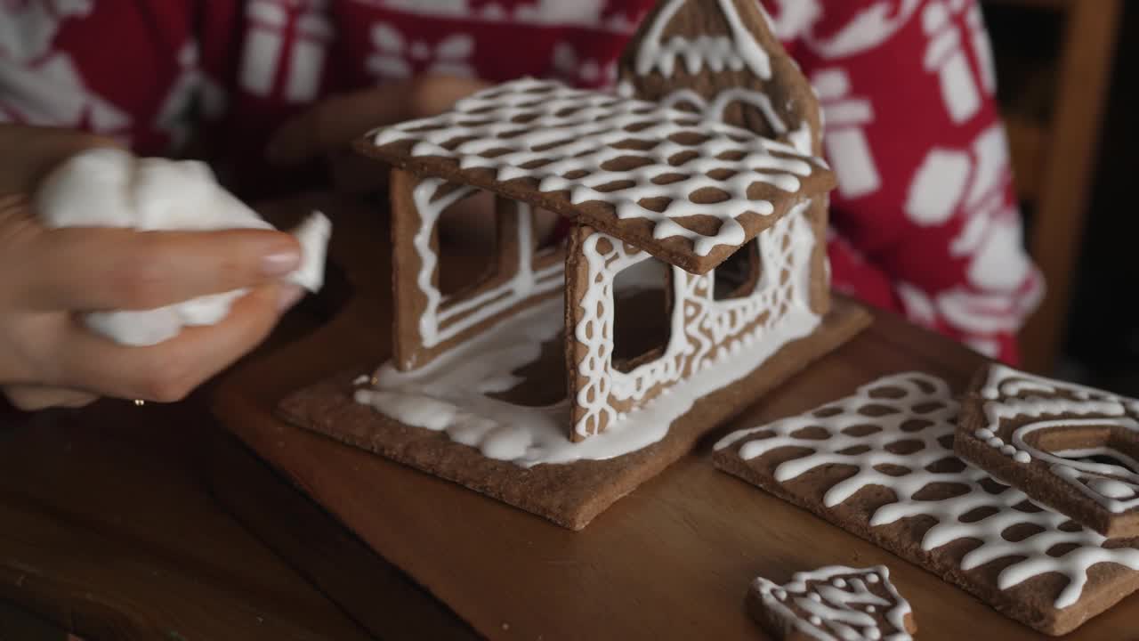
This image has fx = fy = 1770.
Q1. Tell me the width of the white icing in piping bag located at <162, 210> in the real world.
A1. 52 mm

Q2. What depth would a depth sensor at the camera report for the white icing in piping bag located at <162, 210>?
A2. 477 mm

